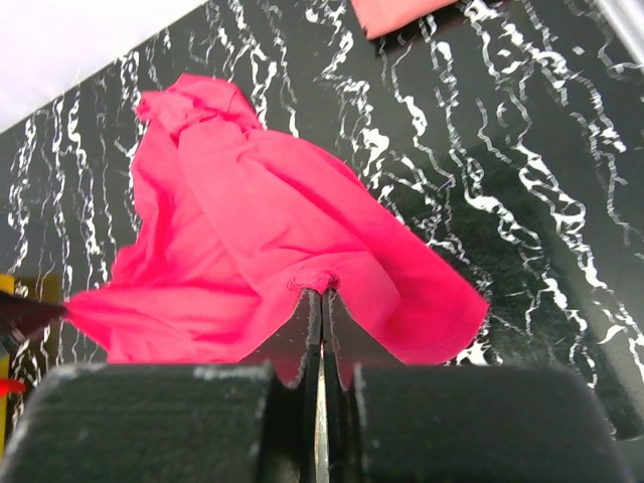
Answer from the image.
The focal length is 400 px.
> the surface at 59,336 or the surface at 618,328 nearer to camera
The surface at 618,328.
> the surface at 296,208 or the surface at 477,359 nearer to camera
The surface at 477,359.
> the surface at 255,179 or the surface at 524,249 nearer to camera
The surface at 524,249.
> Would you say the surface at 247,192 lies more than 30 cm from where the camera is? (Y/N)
Y.
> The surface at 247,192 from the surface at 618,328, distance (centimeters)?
38.9 cm.
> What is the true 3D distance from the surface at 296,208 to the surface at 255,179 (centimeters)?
6.6 cm.
